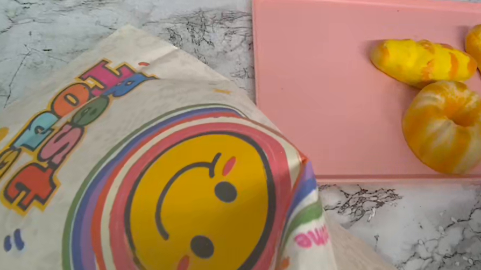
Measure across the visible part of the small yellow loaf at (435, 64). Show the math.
Actual size ≈ 12.4 cm
Edge pixels: (374, 64), (475, 64)
Size in pixels = 475 - 374 = 101 px
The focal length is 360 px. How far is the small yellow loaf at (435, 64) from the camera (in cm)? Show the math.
Depth = focal length × actual size / size in pixels = 360 × 12.4 / 101 = 44.2 cm
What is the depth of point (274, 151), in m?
0.125
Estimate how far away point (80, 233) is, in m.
0.128
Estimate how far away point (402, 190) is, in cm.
36.2
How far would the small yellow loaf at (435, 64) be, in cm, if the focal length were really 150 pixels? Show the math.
Depth = focal length × actual size / size in pixels = 150 × 12.4 / 101 = 18.4 cm
